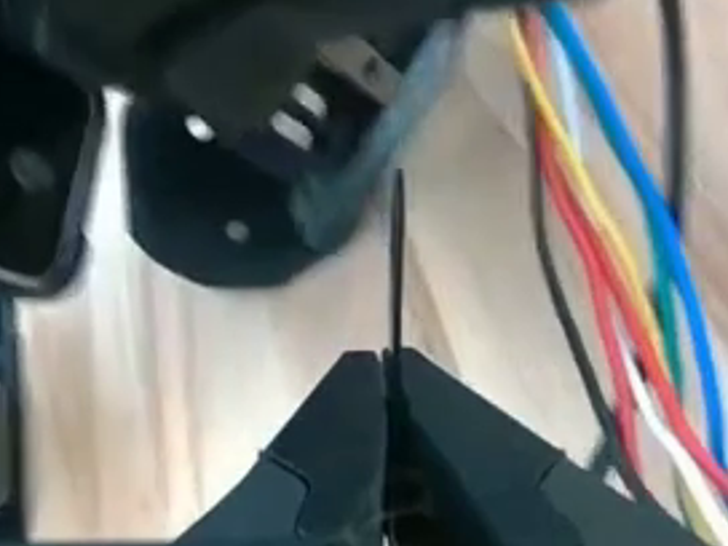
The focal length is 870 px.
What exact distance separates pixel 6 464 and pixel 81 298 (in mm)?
54

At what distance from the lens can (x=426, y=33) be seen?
14.2 centimetres

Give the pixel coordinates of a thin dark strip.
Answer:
(397, 319)

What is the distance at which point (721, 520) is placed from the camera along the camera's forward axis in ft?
0.51

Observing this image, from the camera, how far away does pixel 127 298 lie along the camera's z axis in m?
0.26

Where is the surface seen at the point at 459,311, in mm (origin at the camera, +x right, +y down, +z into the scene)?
(20, 8, 195)

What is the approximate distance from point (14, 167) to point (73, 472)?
0.11 metres

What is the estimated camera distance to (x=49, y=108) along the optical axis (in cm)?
17.3

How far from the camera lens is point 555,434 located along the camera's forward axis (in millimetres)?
174

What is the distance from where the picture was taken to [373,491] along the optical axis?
0.228ft

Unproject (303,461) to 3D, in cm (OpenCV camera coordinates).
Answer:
(-0.5, 1.6, 7.3)

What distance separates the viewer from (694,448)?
0.521 ft

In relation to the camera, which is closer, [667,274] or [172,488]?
[667,274]

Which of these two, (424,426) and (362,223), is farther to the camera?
(362,223)

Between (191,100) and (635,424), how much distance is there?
0.10 meters

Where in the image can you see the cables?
(614, 277)

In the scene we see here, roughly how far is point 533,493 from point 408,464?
20 mm

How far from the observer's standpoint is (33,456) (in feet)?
0.84

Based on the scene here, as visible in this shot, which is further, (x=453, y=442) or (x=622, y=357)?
(x=622, y=357)
